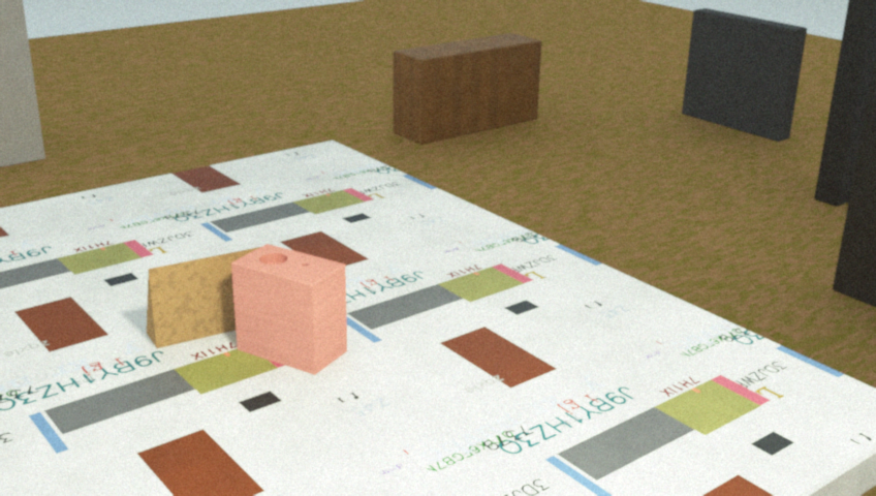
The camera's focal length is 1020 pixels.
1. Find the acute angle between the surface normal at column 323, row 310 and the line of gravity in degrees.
90°.
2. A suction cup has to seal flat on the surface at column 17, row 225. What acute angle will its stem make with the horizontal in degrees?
90°.
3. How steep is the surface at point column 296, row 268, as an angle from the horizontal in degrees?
1°.
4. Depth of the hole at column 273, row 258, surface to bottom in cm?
0.6 cm.
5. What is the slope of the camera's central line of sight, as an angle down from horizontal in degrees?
23°.
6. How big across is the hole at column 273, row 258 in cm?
1.8 cm.
